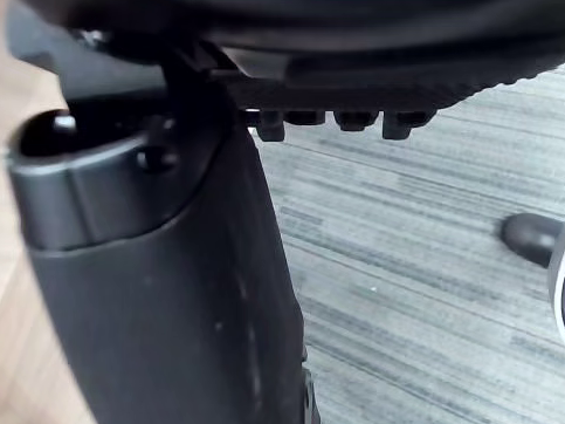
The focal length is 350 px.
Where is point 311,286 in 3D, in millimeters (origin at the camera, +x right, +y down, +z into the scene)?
(52, 129, 611)

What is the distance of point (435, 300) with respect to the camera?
537 millimetres

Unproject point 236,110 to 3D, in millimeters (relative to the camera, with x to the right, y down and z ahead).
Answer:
(-8, -17, 61)

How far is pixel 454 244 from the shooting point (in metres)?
0.541

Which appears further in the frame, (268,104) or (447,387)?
(447,387)

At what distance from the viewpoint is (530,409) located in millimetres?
469

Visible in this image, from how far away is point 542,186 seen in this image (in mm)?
512

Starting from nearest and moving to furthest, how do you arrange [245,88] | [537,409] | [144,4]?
[144,4]
[245,88]
[537,409]

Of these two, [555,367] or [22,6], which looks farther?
[555,367]

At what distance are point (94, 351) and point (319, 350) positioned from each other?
578mm

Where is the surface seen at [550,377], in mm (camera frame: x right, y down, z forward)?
(366, 227, 467)

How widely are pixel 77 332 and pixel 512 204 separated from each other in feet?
1.989

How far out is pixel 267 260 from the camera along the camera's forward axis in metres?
0.063

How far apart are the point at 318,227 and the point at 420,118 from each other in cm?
53.6

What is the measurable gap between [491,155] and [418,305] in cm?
26.6

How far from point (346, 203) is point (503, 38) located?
57.7 centimetres

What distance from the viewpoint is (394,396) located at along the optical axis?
20.95 inches

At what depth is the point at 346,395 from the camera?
1.828ft

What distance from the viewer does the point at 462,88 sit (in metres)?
0.067

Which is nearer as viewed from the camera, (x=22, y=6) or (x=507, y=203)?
(x=22, y=6)

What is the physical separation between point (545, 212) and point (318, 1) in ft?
1.981

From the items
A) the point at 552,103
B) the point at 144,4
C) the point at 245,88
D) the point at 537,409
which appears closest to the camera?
the point at 144,4

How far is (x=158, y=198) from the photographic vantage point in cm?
4.5
